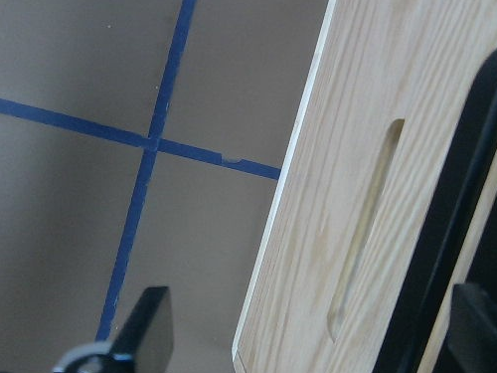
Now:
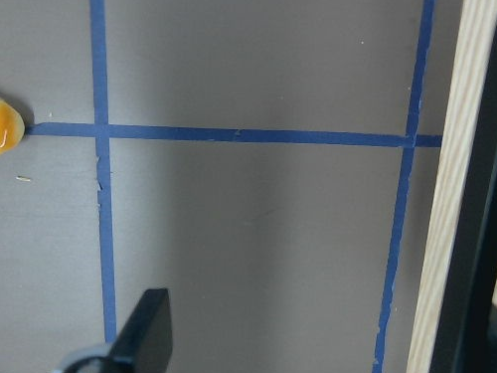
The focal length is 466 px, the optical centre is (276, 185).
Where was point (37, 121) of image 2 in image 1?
out of view
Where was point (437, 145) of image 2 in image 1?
[182, 155]
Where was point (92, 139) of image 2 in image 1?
out of view
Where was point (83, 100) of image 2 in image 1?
out of view
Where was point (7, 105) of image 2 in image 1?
out of view
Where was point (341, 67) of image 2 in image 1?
[82, 46]
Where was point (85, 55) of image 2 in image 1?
out of view
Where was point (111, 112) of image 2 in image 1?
out of view
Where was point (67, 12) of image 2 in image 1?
out of view
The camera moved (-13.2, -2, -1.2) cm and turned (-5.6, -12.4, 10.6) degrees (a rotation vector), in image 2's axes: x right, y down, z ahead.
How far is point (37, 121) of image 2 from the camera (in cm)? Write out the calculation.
Match in image 1: out of view, so can't triangulate
Estimated depth ≈ 33.6 cm
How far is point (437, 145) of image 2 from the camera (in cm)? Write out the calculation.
Match in image 1: (182, 155)
Lens distortion: small
Corrected for the turn = (182, 155) rotated by (5.6, 12.4, -10.6) degrees = (275, 118)
Shift in x = 275 - 437 = -162 px
Pixels from centre = 275 - 276 = -1 px
Depth = (focal length * move right - pixels from centre * move ahead) / shift = (466 * (-13.2) - (-1) * (-1.2)) / (-162) = (-6151.2 - 1.2) / (-162) = -6152.4 / (-162) = 38.0 cm
